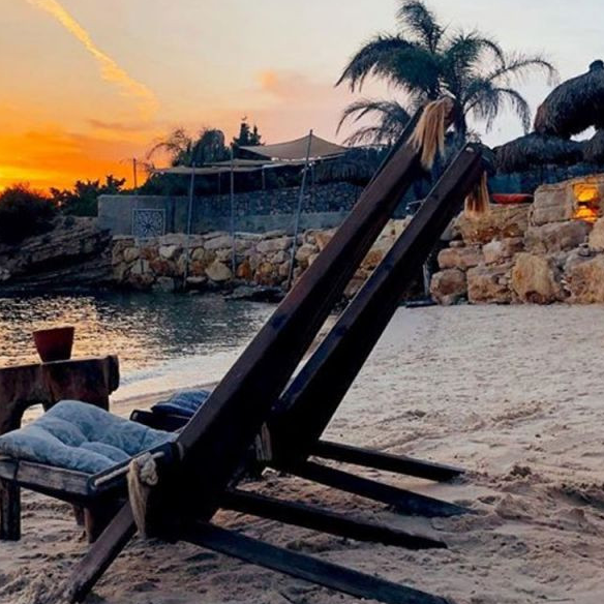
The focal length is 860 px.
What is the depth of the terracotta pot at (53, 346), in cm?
449.6
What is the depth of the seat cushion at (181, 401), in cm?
417.6
